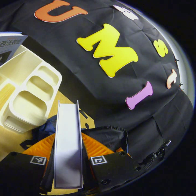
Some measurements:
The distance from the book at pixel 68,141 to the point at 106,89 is 20.1 inches.
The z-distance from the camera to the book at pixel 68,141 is 3.7 inches.
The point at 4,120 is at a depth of 4.9 inches.
